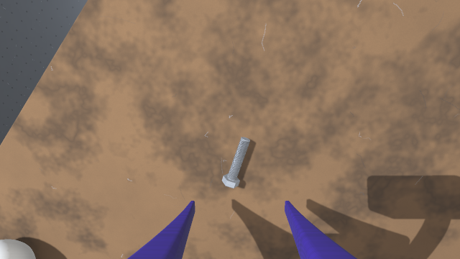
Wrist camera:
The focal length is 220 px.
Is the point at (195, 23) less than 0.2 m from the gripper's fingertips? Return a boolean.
true
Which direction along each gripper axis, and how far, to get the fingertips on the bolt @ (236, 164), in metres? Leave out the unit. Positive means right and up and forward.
(-0.002, 0.020, 0.027)
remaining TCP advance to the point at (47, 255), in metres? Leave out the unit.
0.045
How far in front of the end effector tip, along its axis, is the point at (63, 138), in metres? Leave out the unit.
0.041
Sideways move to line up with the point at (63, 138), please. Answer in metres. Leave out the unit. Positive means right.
-0.150
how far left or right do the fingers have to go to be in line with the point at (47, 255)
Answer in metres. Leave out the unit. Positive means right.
-0.192
